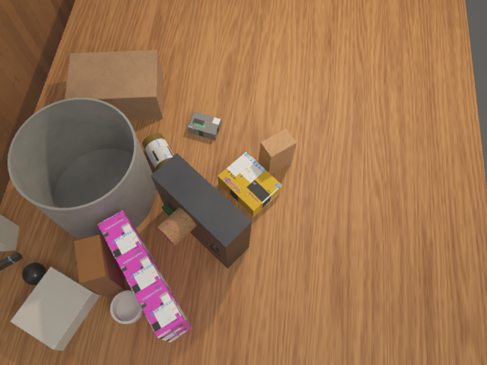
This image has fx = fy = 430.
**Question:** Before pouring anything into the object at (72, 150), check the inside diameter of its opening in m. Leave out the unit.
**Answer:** 0.19

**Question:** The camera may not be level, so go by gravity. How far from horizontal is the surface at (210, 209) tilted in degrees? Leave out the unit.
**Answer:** 0

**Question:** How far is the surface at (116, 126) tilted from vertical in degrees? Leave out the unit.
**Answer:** 0

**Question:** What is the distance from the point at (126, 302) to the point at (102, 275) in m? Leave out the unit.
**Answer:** 0.13

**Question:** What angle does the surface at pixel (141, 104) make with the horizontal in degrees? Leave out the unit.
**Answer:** 90

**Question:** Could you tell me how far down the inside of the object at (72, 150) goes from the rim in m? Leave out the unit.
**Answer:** 0.18

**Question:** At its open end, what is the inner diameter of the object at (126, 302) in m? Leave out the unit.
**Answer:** 0.05

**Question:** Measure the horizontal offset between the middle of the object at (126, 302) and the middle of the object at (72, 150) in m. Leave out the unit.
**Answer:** 0.23

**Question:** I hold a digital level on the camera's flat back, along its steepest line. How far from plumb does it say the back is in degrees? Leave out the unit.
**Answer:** 67

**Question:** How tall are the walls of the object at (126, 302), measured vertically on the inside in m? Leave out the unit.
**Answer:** 0.02

